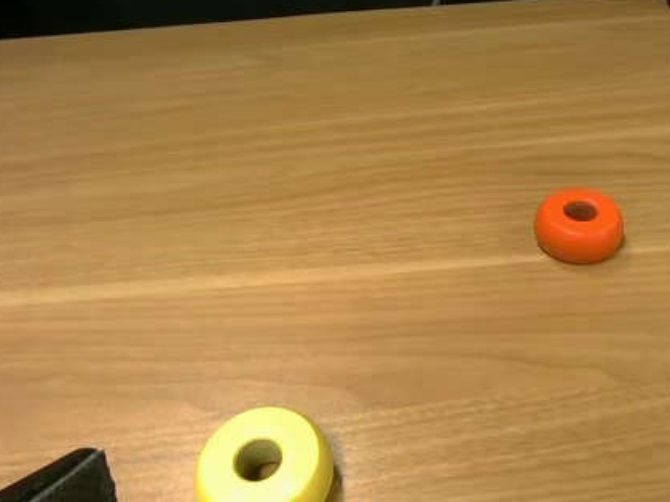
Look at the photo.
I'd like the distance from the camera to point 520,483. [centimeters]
21.7cm.
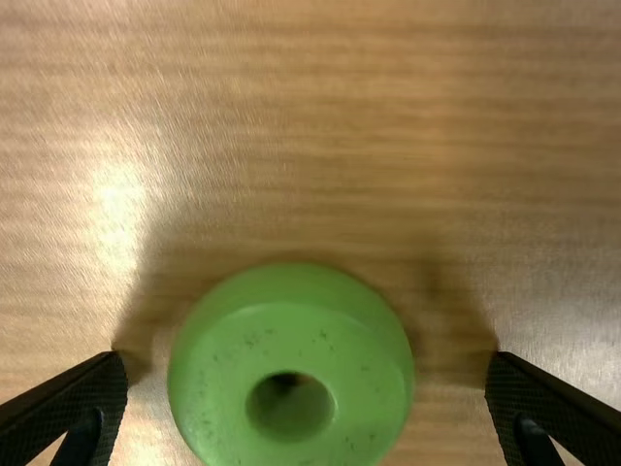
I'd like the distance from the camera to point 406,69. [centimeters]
7.7cm.
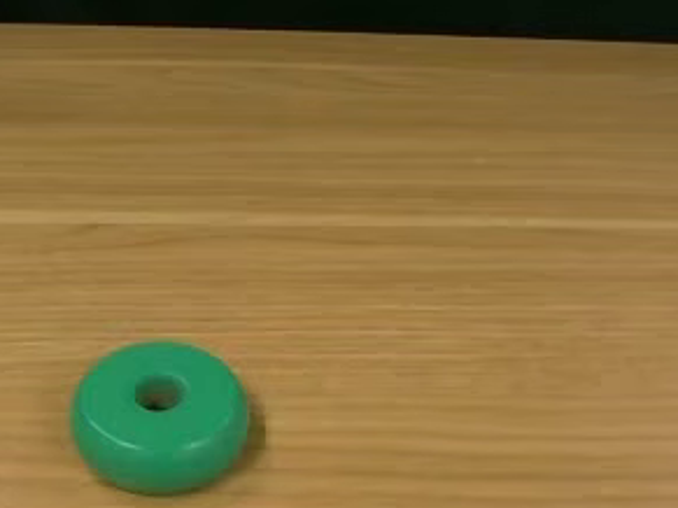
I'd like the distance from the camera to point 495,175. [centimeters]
47.7cm.
